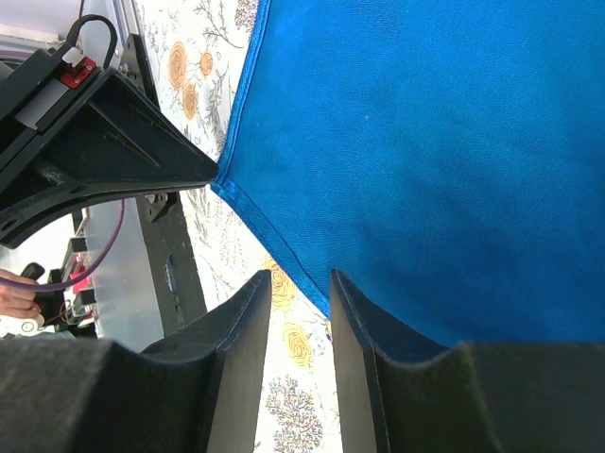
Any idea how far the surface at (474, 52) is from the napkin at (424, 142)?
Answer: 3 cm.
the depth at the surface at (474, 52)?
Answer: 13 cm.
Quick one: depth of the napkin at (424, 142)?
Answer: 15 cm.
